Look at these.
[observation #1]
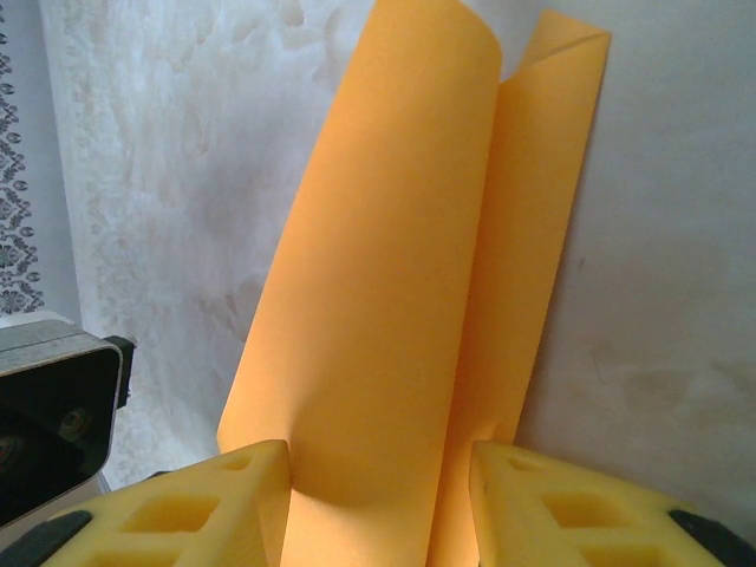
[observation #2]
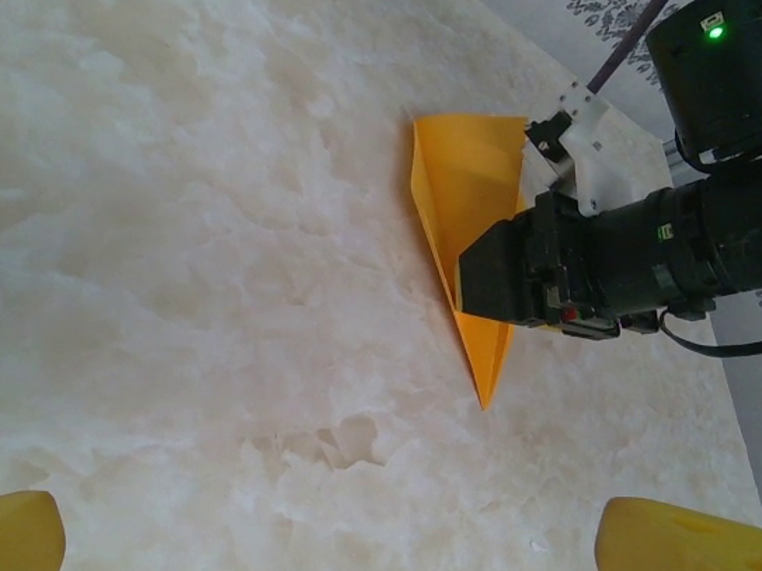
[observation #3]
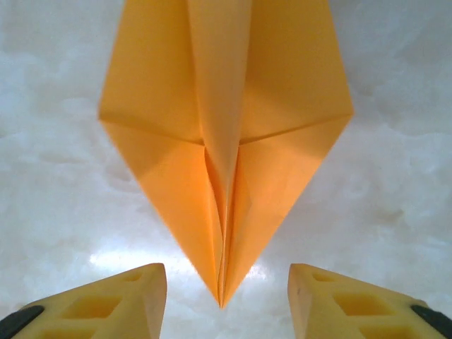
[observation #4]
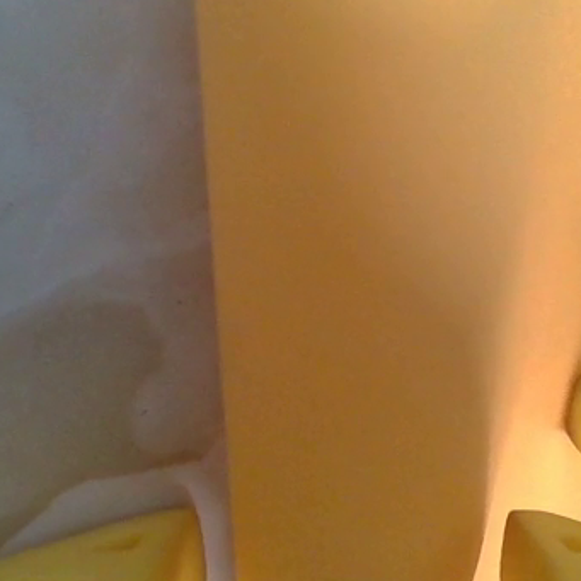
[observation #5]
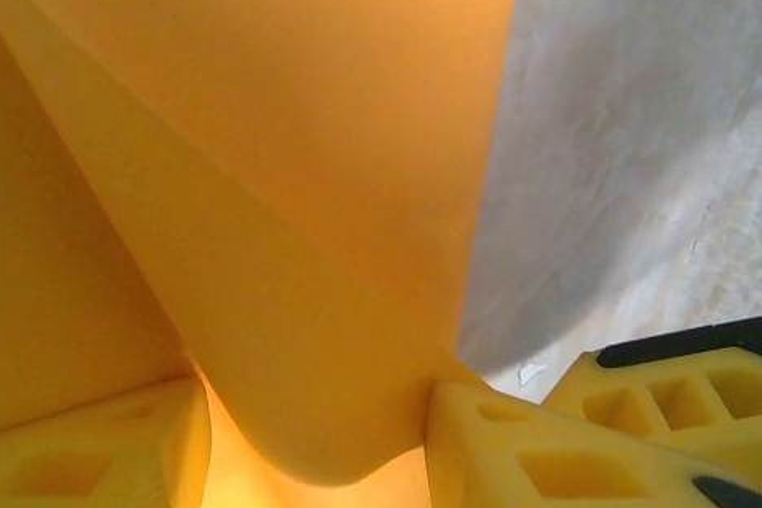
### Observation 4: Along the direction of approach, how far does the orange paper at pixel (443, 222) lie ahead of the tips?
0.9 inches.

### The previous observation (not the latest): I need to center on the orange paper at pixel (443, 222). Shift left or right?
Right.

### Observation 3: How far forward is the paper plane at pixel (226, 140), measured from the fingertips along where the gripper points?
2.1 inches.

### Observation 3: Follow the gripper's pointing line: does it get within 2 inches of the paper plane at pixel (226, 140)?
Yes.

